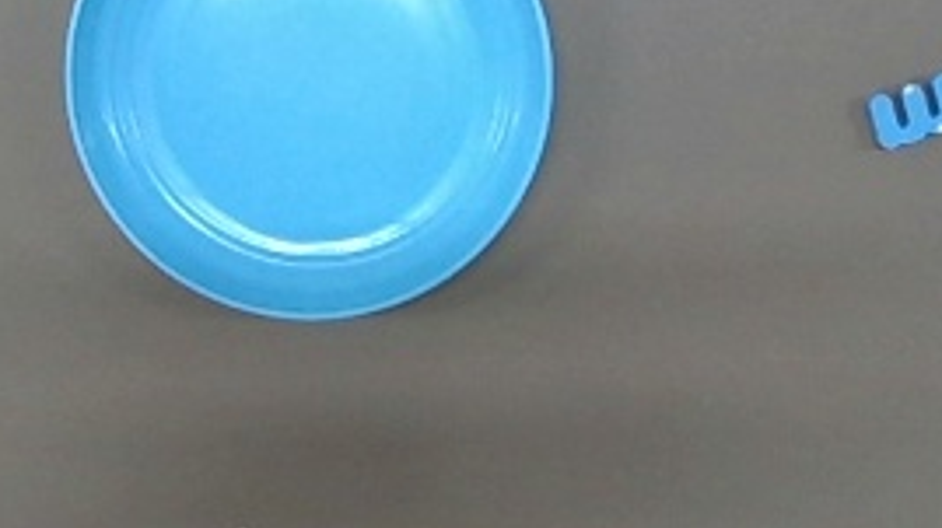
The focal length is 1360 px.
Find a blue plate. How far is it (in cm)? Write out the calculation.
Pixel: (306, 36)
Opposite edges: (68, 76), (551, 76)
Size in the image = 551 - 68 = 483 px
True size ≈ 19.6 cm
Depth = focal length × true size / size in the image = 1360 × 19.6 / 483 = 55.2 cm
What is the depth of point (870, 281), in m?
0.583
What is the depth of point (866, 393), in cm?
59.0
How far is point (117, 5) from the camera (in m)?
0.553
